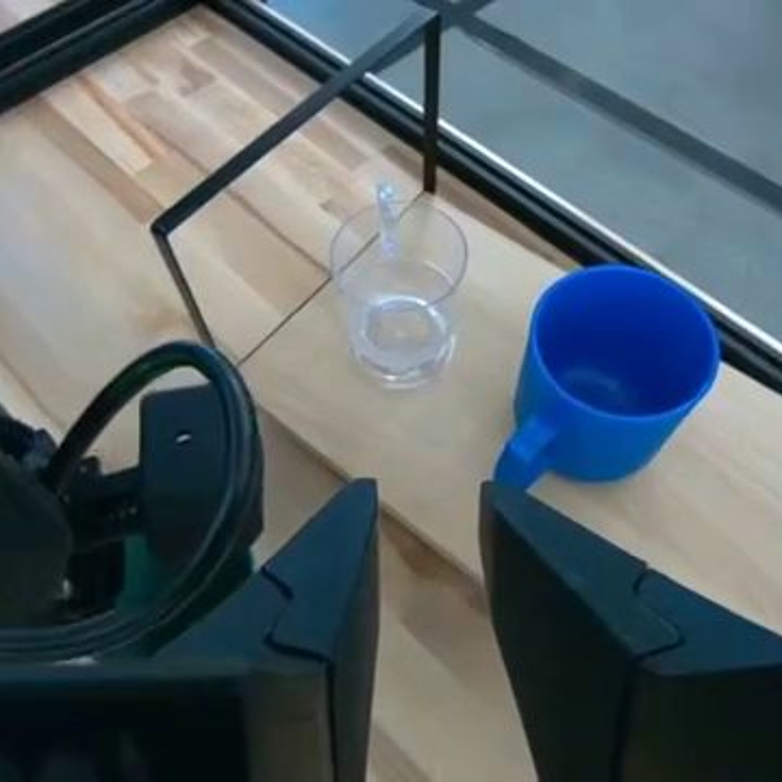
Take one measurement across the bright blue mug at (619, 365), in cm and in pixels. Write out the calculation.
Real size: about 11.3 cm
Edge pixels: (592, 484), (642, 270)
Size in the image = sqrt((642 - 592)^2 + (484 - 270)^2) = 220 px
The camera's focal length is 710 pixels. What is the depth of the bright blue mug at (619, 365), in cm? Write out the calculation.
Distance from the camera = focal length * real size / size in the image = 710 * 11.3 / 220 = 36.5 cm
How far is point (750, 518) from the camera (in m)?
0.378
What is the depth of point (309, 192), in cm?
56.6
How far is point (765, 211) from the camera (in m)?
1.673
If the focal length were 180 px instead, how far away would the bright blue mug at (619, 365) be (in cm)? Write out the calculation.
Distance from the camera = focal length * real size / size in the image = 180 * 11.3 / 220 = 9.2 cm
